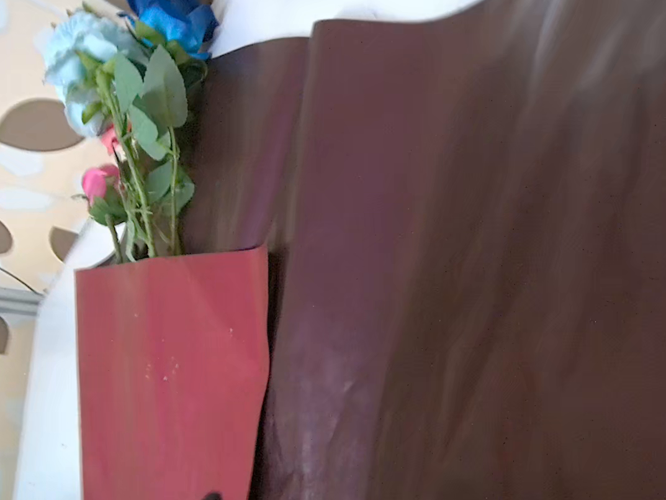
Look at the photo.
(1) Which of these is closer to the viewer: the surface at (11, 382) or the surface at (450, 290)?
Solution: The surface at (450, 290)
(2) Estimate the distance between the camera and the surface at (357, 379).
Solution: 16.8 cm
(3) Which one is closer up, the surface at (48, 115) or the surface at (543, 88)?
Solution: The surface at (543, 88)
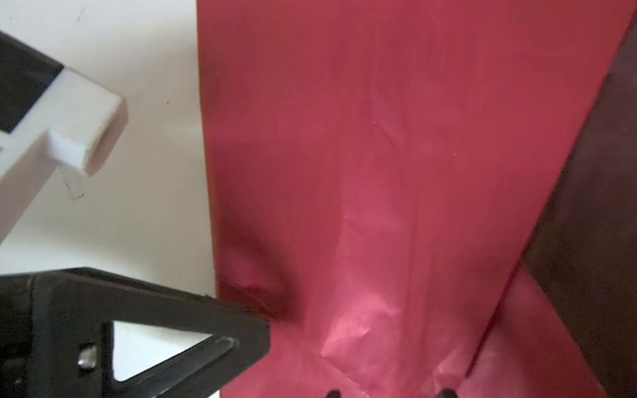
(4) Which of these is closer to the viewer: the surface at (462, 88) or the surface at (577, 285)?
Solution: The surface at (577, 285)
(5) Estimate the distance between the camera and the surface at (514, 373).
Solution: 13.4 cm
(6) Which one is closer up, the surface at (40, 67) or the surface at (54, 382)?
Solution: The surface at (54, 382)
